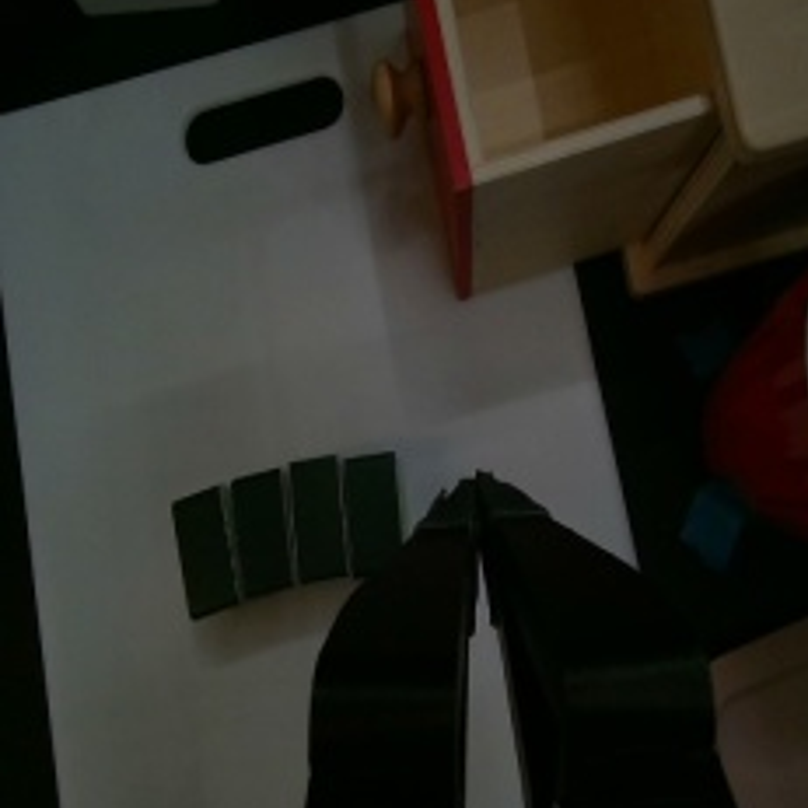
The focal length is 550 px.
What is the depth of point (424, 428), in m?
0.264
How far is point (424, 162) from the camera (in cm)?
27.7
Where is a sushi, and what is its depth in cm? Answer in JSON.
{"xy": [288, 540], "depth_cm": 22.2}
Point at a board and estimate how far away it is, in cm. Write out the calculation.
Location: (211, 306)
Opposite edges: (27, 483), (603, 416)
Span in the image = sqrt((603 - 27)^2 + (483 - 416)^2) = 580 px
True span: about 27.6 cm
Distance = focal length * true span / span in the image = 550 * 27.6 / 580 = 26.2 cm
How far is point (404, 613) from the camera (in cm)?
8.3
